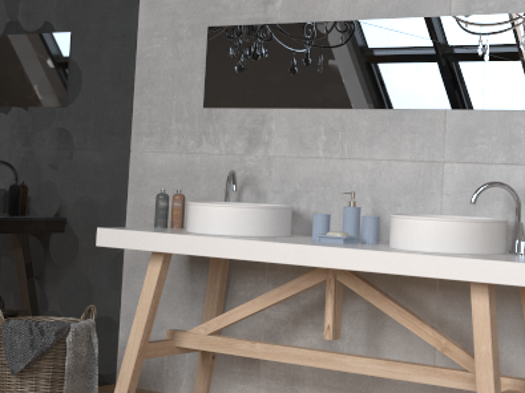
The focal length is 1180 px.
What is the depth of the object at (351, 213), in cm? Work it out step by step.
Endpoints: (352, 190), (351, 240)
Physical size ≈ 20.0 cm
Apparent size = sqrt((352 - 351)^2 + (240 - 190)^2) = 50 px
Depth = focal length * physical size / apparent size = 1180 * 20.0 / 50 = 472.0 cm
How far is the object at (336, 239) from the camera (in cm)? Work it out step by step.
Endpoints: (313, 238), (359, 238)
Physical size ≈ 17.8 cm
Apparent size = 359 - 313 = 46 px
Depth = focal length * physical size / apparent size = 1180 * 17.8 / 46 = 456.6 cm
